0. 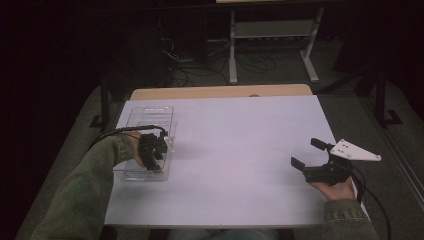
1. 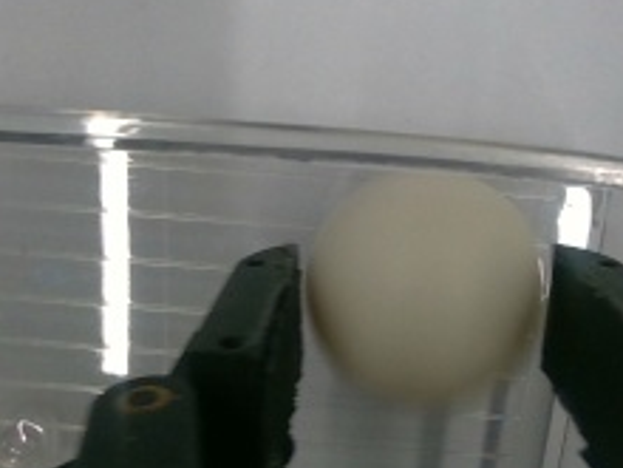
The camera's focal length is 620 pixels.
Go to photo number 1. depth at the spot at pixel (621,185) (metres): 0.131
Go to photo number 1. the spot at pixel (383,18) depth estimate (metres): 0.127
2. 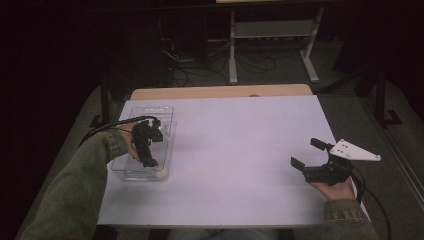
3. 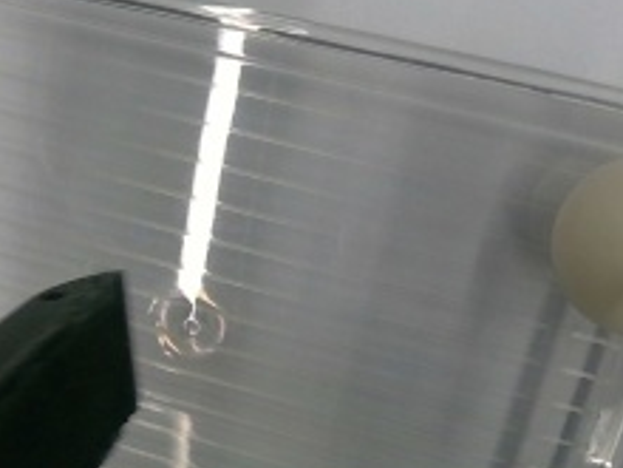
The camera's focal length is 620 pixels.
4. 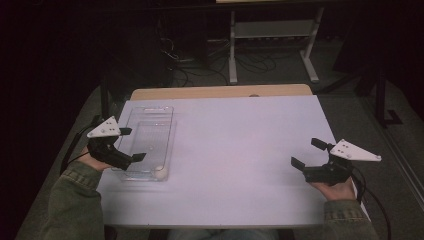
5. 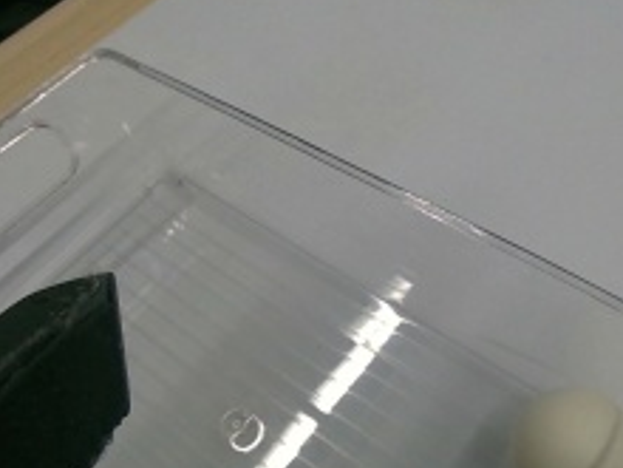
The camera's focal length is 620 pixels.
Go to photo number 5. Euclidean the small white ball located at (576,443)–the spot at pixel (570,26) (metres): 0.259
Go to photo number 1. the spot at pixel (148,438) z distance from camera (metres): 0.063
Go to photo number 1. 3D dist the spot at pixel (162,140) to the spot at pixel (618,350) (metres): 0.099
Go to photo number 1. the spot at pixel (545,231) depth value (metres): 0.133
